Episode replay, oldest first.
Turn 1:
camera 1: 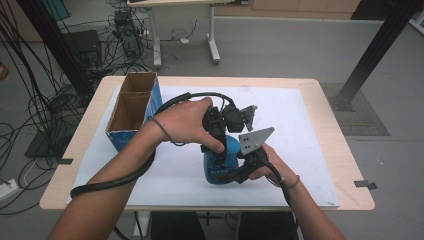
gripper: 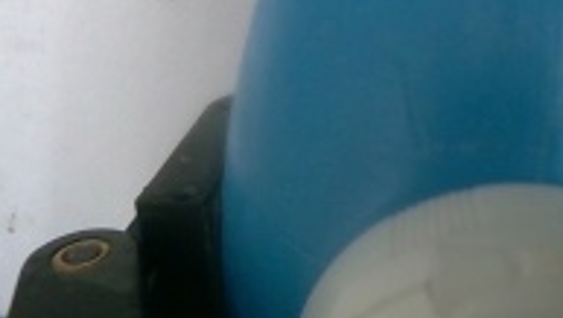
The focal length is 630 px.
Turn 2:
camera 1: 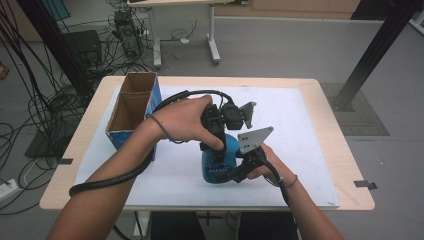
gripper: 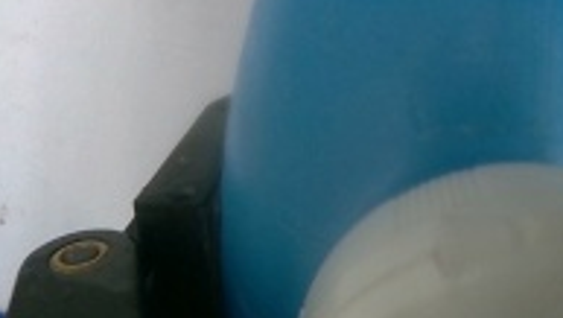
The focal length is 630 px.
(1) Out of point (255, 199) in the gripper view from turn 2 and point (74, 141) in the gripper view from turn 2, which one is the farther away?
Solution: point (74, 141) in the gripper view from turn 2
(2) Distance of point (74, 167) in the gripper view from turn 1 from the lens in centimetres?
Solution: 32.5
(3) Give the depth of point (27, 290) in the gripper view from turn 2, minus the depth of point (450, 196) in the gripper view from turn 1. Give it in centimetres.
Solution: 2.2
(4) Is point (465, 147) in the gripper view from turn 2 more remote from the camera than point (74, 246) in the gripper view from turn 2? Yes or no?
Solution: no
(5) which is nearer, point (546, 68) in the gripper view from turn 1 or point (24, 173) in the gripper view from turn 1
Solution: point (546, 68) in the gripper view from turn 1
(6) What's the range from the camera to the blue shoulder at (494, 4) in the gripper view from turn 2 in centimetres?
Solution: 7.1
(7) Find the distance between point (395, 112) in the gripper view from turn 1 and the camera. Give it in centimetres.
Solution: 6.5
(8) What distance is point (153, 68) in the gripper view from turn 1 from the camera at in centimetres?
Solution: 30.1
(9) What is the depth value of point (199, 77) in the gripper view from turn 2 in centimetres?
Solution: 30.3
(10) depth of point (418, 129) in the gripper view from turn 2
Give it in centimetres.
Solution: 7.2
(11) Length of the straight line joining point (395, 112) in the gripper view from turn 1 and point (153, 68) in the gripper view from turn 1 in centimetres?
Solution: 24.9
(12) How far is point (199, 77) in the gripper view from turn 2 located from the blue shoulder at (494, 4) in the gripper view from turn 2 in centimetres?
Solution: 24.2
